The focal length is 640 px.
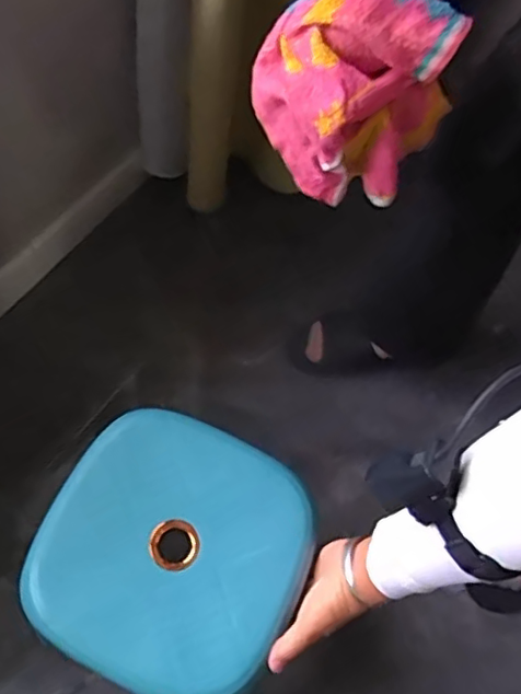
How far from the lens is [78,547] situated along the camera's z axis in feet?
1.978

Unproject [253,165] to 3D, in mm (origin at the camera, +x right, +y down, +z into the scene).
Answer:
(-14, -339, 1203)

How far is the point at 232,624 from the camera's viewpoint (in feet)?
1.947

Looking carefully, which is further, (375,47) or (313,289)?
(313,289)

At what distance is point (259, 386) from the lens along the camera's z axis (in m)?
1.013

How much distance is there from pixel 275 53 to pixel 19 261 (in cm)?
61.5

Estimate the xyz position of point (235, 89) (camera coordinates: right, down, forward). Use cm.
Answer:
(-3.5, -35.3, 87.7)

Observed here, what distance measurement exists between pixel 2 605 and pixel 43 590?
335mm

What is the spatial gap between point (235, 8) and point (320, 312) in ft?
1.550

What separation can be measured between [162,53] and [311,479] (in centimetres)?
65.5

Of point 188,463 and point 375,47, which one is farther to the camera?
point 188,463

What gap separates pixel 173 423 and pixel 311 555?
196mm

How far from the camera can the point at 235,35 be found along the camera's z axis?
2.660 ft

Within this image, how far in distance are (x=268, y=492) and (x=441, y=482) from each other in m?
0.268

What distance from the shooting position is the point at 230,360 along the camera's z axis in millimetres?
1034

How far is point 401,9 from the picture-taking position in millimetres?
480

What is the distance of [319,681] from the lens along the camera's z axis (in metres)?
0.837

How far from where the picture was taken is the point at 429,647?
90.3 centimetres

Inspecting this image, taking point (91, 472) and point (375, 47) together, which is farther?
point (91, 472)

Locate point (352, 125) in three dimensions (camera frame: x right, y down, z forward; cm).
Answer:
(7.5, -18.1, 53.1)

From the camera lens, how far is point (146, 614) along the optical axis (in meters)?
0.590

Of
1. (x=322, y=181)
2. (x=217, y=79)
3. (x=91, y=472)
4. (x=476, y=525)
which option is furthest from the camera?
(x=217, y=79)

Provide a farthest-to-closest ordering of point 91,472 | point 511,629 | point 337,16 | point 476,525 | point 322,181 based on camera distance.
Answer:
point 511,629 → point 91,472 → point 322,181 → point 337,16 → point 476,525
